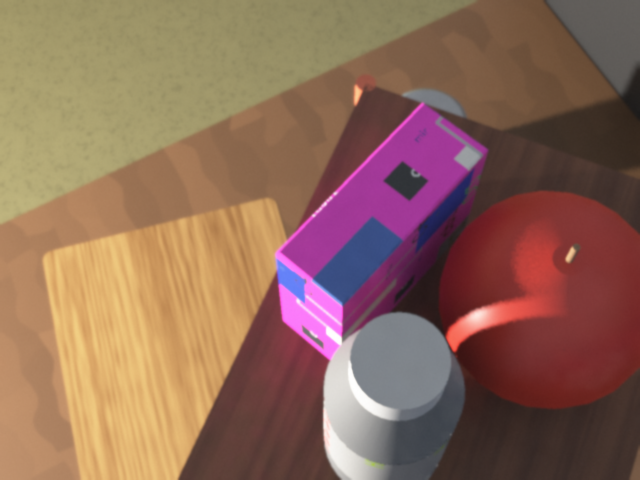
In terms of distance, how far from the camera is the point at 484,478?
38.4 centimetres

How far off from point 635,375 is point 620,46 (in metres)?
0.610

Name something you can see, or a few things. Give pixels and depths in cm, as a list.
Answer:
- box [379,230]: 35.1 cm

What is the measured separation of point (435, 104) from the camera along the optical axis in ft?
2.740

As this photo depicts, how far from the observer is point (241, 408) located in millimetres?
396

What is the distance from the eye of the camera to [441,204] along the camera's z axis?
0.361m

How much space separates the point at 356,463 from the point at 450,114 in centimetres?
17.5

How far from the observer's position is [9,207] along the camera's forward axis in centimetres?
189.5

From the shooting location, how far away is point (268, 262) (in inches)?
35.83

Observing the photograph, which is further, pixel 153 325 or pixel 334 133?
pixel 334 133

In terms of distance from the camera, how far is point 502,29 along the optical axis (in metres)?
1.013

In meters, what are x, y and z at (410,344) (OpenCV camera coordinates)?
(0.027, 0.031, 0.305)

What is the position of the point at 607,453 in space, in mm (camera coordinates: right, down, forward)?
(109, 81, 388)

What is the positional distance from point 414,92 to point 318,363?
47.5 cm

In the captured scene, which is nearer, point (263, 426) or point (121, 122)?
point (263, 426)

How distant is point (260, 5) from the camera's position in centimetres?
208.3

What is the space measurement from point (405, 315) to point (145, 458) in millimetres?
577

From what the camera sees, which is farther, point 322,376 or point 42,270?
point 42,270
